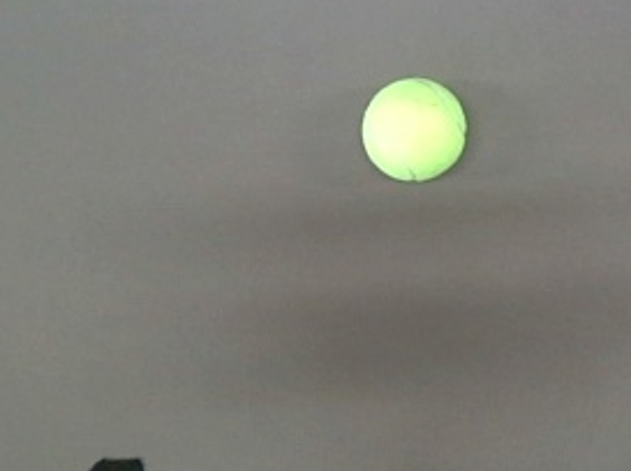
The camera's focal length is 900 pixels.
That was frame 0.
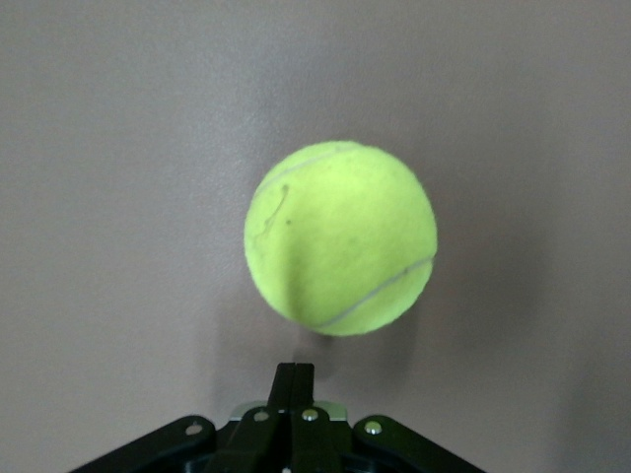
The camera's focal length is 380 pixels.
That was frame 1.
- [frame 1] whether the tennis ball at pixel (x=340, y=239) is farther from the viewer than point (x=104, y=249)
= no
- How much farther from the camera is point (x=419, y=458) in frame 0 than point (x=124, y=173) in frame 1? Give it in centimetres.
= 51
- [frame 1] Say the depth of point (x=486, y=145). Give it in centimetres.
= 15
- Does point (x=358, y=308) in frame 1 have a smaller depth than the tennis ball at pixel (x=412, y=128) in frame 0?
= yes
